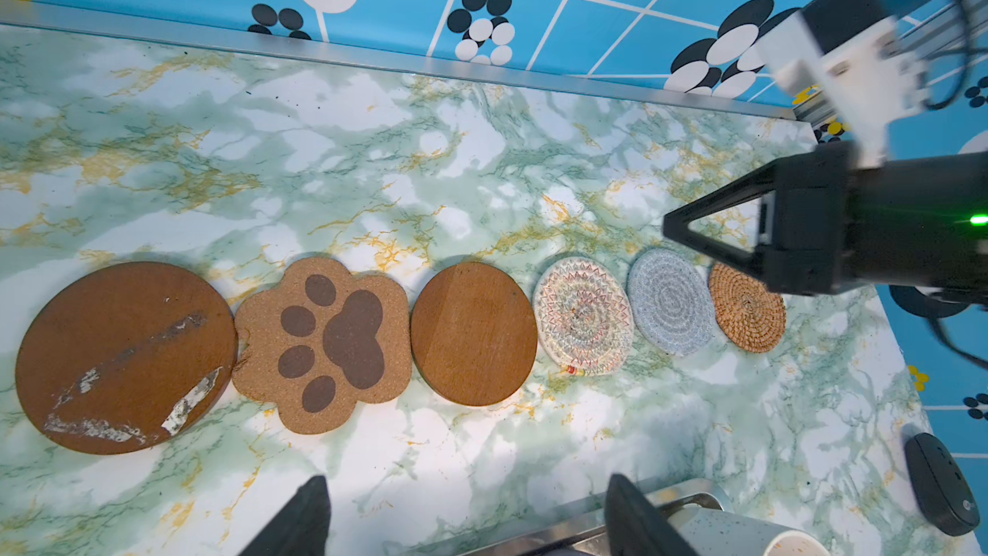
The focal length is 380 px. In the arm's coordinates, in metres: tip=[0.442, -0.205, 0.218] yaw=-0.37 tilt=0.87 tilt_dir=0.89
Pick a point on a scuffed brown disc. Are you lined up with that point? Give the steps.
Scuffed brown disc: at (127, 357)
Going straight down, the gripper lands at: (365, 450)
Error right in the picture: about -0.151 m
Error up in the picture: about 0.054 m
Picture right, in the arm's axes = (cos(yaw), sin(yaw)) = (cos(-0.37), sin(-0.37)) = (0.932, -0.362)
Picture up, in the arm's axes = (-sin(yaw), cos(yaw)) = (0.362, 0.932)
Move = error right * picture right + error up * picture up = -0.151 * (0.932, -0.362) + 0.054 * (0.362, 0.932) = (-0.121, 0.105) m
Goal = tip + move = (0.442, -0.205) + (-0.121, 0.105) = (0.321, -0.100) m
Length of the move = sqrt((-0.121)^2 + 0.105^2) = 0.160 m
Lined up (within 0.02 m)? 0.160 >= 0.02, so no
